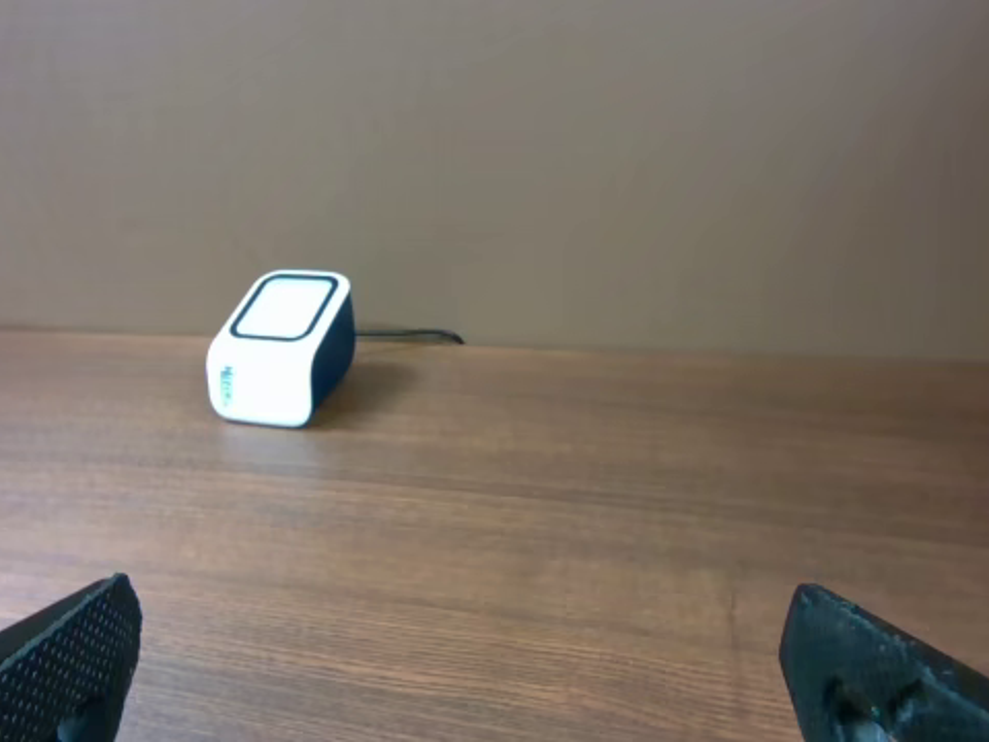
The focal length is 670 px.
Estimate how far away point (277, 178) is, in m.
0.604
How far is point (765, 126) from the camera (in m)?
0.514
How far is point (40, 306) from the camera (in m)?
0.717
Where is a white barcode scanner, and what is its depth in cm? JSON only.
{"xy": [283, 347], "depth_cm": 49.9}
